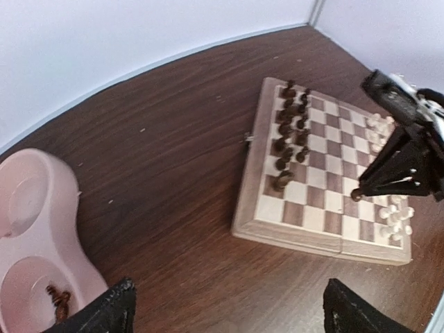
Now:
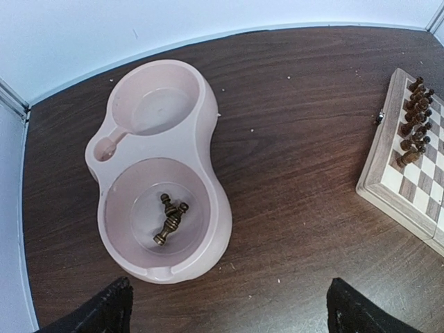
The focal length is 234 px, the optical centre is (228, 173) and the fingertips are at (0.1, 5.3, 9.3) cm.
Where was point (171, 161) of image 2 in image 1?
[36, 258]
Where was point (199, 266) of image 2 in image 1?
out of view
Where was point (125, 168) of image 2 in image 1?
[5, 275]
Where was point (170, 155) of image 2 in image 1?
[34, 252]
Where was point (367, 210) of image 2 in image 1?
[251, 249]
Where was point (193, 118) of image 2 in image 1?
[46, 211]
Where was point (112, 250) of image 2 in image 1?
out of view
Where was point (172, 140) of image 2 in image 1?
[33, 237]
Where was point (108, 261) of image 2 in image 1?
out of view
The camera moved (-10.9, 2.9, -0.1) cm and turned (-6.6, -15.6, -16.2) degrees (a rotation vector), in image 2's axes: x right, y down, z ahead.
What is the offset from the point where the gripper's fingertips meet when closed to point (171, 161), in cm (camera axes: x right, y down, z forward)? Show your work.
In image 1: (36, 258)
Lens distortion: too large to triangulate
Depth by eye ≈ 25.7 cm
Right of the camera = (x − centre x) × depth / focal length = (171 − 228) × 25.7 / 234 = -6.3 cm
Down from the camera = (y − centre y) × depth / focal length = (161 − 173) × 25.7 / 234 = -1.3 cm
Offset = (right, down, depth) − fingertips = (-6.3, -1.3, 25.7) − (0.1, 5.3, 9.3) = (-6.4, -6.6, 16.4) cm
Between the fingers? no
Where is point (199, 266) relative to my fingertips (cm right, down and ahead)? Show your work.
In image 1: out of view, so can't triangulate
Depth by eye ≈ 22.5 cm
Right of the camera ≈ -2.9 cm
Down from the camera ≈ 9.6 cm
Offset = (right, down, depth) − fingertips = (-2.9, 9.6, 22.5) − (0.1, 5.3, 9.3) = (-3.0, 4.3, 13.2) cm
Between the fingers? no
